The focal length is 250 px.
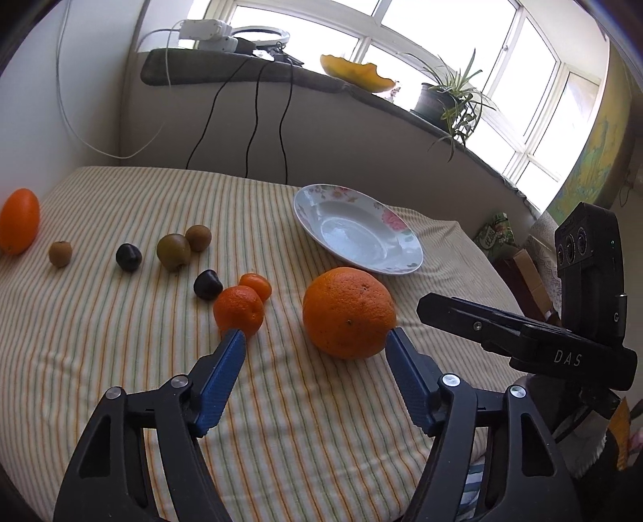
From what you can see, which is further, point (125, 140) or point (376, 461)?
point (125, 140)

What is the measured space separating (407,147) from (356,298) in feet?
1.71

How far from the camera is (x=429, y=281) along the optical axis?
1.034 ft

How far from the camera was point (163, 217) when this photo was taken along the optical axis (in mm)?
232

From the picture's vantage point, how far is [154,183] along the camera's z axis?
0.27m

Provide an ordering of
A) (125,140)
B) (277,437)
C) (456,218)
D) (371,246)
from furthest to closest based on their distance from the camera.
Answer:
1. (456,218)
2. (125,140)
3. (371,246)
4. (277,437)

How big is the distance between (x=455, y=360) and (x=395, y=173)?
1.631 ft

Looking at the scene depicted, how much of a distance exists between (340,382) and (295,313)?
7.0 cm

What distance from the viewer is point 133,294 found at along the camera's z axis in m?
0.16

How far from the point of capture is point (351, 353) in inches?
6.51

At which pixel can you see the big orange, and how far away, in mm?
(348, 312), 160 mm

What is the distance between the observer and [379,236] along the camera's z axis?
0.34 meters

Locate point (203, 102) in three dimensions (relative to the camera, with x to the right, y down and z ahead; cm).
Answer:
(-21.5, -31.3, 35.8)

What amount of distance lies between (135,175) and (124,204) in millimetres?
77

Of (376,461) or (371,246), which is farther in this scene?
(371,246)

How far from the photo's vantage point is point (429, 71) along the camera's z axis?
1.480 ft

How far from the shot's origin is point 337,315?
6.32 inches

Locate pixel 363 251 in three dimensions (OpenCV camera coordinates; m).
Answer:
(0.058, -0.019, 0.305)
